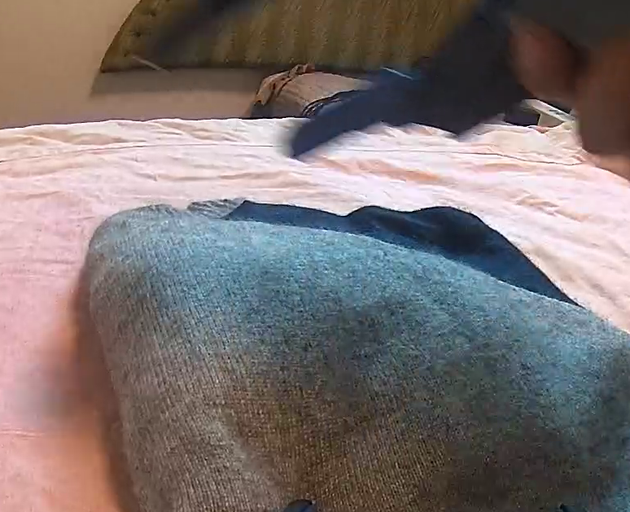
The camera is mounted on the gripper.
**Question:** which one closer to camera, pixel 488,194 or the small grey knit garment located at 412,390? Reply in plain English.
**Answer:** Comparing how far pixel 488,194 and the small grey knit garment located at 412,390 are from the camera, the nearer is the small grey knit garment located at 412,390.

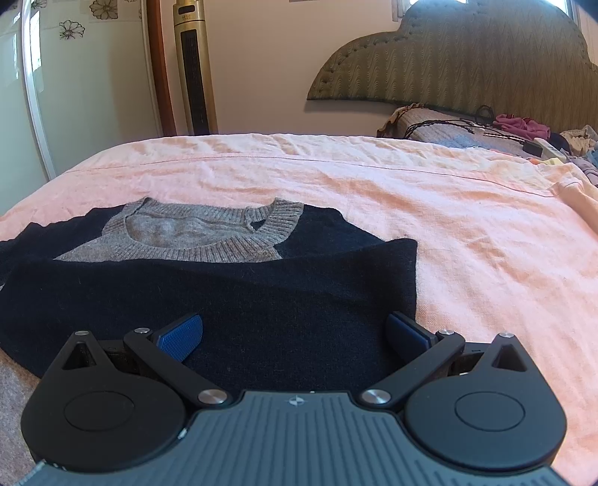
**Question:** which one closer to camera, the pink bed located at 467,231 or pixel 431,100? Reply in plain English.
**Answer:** Comparing how far the pink bed located at 467,231 and pixel 431,100 are from the camera, the nearer is the pink bed located at 467,231.

